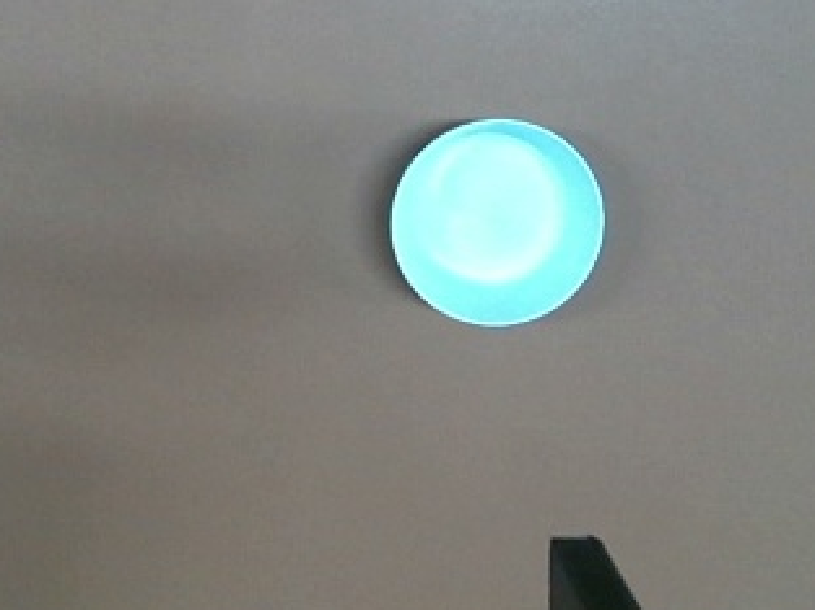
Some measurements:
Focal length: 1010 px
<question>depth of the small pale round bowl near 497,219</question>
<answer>Approx. 59.5 centimetres</answer>
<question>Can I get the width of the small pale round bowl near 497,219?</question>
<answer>Approx. 12.0 centimetres</answer>
